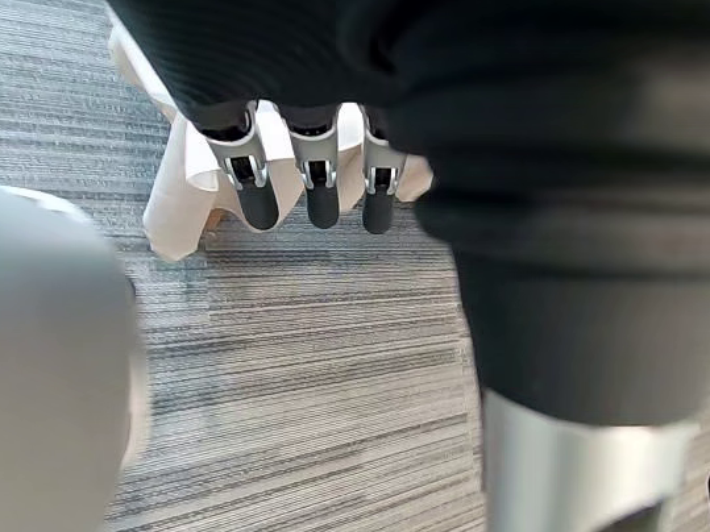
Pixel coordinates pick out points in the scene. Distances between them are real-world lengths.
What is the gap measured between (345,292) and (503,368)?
0.594 meters

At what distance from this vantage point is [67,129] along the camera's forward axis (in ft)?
1.644

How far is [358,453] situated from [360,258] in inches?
12.48

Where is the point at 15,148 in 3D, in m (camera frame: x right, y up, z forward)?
(-0.410, 0.142, 0.476)

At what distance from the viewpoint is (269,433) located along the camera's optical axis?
58.0 cm

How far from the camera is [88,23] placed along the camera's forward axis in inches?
20.61

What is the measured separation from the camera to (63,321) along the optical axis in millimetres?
134

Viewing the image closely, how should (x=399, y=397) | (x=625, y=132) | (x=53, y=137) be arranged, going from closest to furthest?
(x=625, y=132)
(x=53, y=137)
(x=399, y=397)

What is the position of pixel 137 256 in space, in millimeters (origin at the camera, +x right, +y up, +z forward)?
(-289, 13, 524)

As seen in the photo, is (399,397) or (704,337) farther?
(399,397)

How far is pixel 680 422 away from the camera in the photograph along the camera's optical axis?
5.6cm

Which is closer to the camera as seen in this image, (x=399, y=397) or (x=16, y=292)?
(x=16, y=292)

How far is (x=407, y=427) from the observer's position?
0.683 metres

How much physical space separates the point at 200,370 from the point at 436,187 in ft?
1.835

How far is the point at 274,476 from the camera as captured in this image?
577mm

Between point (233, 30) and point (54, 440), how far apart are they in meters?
0.140

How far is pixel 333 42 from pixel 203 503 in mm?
623

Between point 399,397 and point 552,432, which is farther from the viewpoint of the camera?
point 399,397

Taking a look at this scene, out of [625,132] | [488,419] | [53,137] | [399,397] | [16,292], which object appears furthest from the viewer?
[399,397]

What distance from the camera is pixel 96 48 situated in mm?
524

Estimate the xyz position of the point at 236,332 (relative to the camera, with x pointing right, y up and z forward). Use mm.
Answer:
(-172, -97, 573)

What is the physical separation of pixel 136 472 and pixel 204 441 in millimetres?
86

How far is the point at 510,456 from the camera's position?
0.212ft
